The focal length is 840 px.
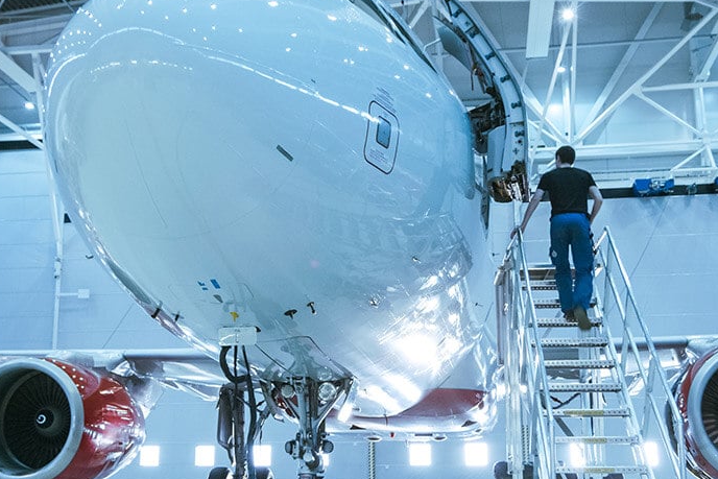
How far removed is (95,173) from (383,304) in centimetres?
186

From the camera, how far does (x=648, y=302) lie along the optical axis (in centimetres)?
1991

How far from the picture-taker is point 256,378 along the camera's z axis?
5.98 meters

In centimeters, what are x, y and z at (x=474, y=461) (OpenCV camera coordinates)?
(270, 521, 1955)

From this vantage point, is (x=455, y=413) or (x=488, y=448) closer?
(x=455, y=413)

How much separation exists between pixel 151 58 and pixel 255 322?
1.73m

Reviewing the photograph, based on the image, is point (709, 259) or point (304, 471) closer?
point (304, 471)

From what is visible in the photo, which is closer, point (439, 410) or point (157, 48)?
point (157, 48)

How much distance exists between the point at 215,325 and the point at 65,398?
3.24 metres

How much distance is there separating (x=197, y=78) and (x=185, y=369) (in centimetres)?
594

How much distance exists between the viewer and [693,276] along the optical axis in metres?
19.9

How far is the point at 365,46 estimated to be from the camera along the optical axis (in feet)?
14.1

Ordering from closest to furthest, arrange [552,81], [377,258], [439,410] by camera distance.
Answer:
[377,258] → [439,410] → [552,81]

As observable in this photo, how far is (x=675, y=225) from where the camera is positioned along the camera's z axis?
20.2 metres

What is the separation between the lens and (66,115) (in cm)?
377

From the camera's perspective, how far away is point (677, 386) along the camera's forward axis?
21.5ft

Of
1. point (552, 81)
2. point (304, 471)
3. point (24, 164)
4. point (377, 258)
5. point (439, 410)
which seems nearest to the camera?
point (377, 258)

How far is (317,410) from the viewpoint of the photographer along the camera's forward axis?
6012 mm

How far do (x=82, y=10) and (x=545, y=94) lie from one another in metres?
18.4

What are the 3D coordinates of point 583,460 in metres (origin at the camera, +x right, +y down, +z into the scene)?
(1.50, 1.48, 5.58)

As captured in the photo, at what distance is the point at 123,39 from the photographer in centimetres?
356

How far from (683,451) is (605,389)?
0.61m

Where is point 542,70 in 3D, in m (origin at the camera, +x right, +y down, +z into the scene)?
(4.53, -4.17, 21.25)
